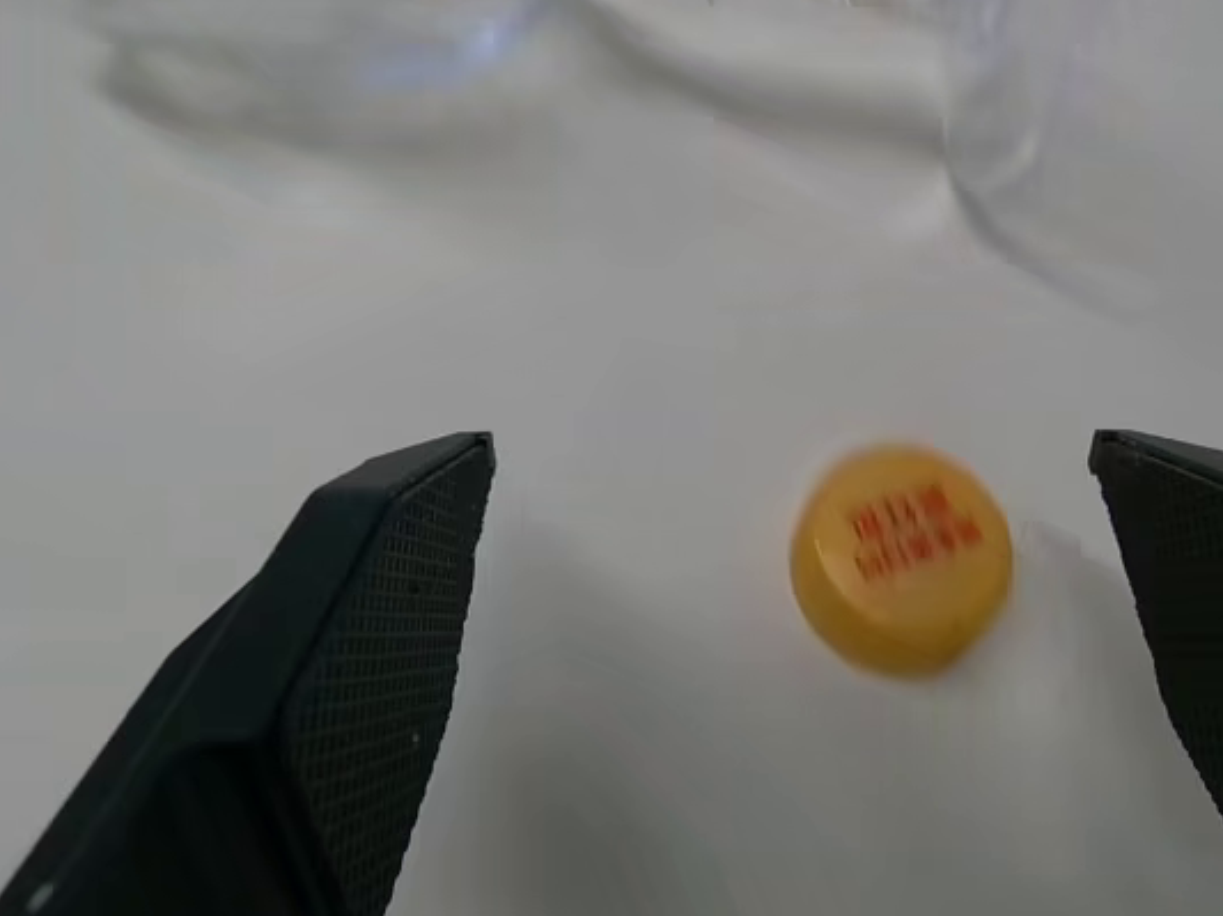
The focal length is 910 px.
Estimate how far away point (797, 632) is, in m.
0.12
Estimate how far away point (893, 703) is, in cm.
11.1
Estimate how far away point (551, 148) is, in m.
0.16
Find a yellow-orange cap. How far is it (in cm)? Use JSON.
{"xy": [900, 552], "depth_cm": 11.1}
